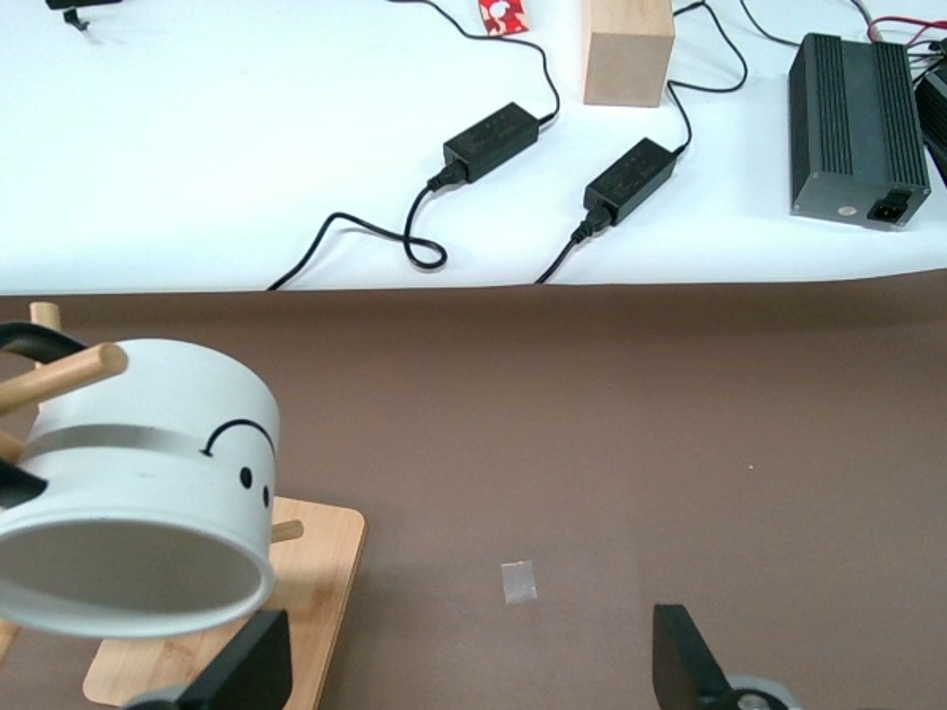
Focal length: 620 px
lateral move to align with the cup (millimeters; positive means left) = +106
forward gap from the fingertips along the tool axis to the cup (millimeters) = 34
